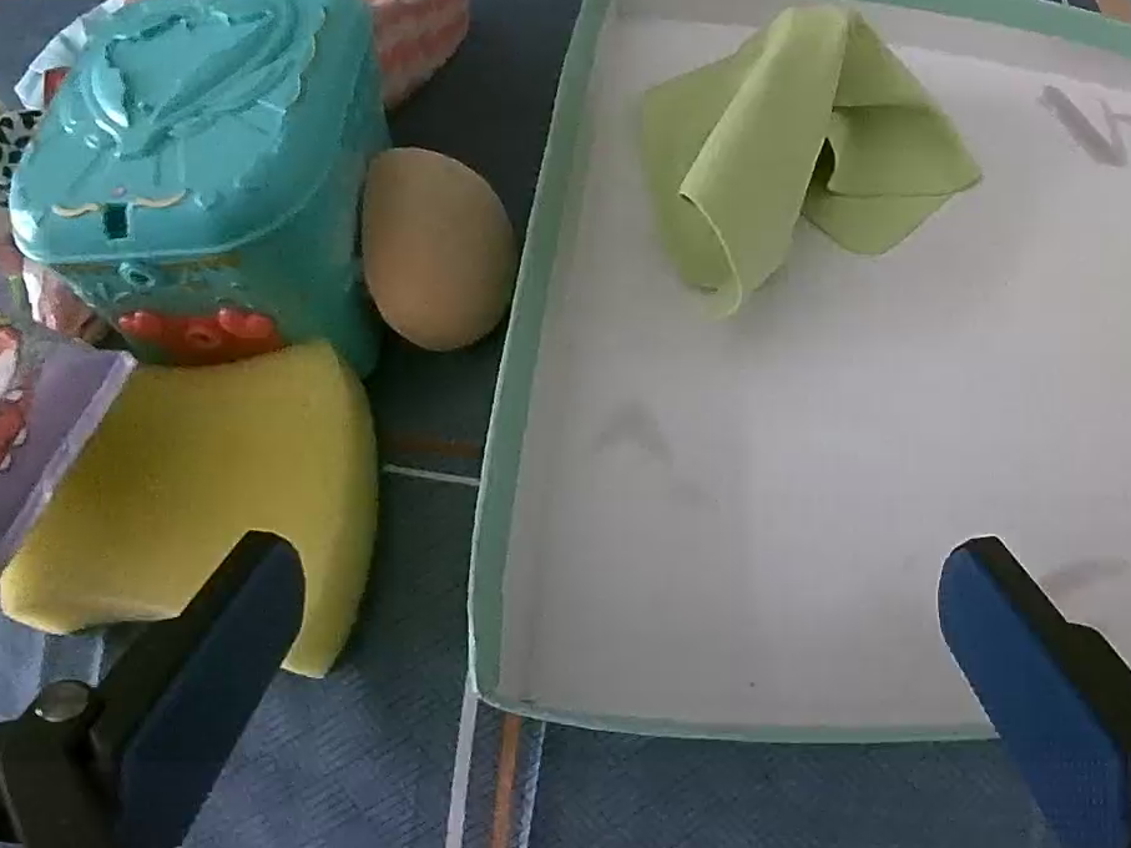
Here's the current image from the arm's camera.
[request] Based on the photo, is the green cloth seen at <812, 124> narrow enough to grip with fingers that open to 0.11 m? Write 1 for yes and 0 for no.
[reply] 1
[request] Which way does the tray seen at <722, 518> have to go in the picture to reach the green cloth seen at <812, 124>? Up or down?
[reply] up
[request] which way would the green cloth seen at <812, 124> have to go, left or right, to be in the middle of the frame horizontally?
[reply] left
